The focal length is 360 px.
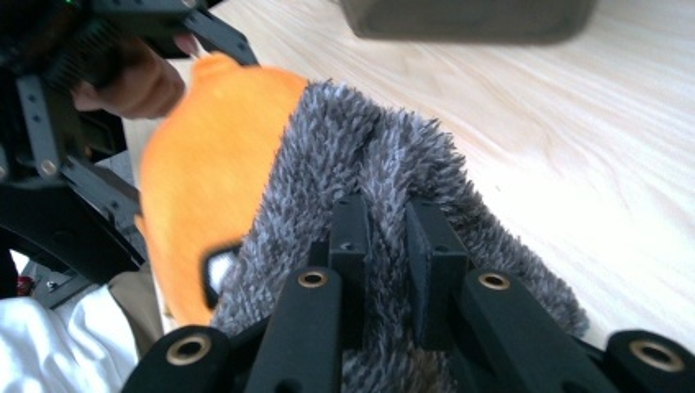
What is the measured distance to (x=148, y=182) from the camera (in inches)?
5.39

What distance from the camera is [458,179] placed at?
0.10m

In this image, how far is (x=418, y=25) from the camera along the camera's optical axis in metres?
0.29

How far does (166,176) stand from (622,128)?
233mm

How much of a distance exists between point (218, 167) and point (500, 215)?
14.3 cm

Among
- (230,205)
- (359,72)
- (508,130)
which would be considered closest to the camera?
(230,205)

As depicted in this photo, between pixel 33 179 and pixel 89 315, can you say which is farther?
pixel 89 315

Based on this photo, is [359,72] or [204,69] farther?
[359,72]

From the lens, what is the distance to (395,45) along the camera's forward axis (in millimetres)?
311

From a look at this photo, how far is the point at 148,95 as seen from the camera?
217 millimetres

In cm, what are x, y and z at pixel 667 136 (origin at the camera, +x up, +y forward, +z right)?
(3.2, 18.7, 17.0)

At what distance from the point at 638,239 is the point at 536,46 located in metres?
0.16

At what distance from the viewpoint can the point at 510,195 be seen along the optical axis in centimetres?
19.4

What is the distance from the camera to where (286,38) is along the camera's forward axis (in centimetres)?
37.9

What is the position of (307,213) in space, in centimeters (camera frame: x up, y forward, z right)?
(-0.4, 9.2, -1.0)

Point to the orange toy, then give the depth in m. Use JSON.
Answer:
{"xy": [208, 164], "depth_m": 0.134}

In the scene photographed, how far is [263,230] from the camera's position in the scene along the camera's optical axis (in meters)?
0.09
